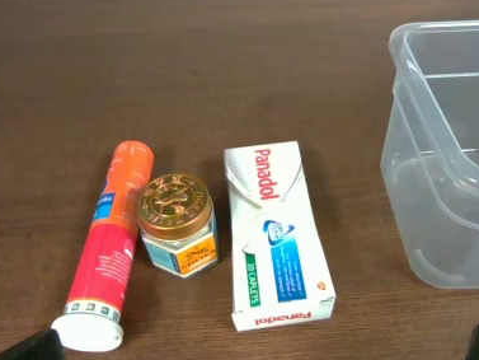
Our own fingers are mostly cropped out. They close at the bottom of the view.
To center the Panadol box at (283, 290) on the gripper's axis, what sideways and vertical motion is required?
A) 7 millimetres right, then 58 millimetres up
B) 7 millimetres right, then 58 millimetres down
B
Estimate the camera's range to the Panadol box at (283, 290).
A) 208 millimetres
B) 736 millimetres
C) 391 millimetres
A
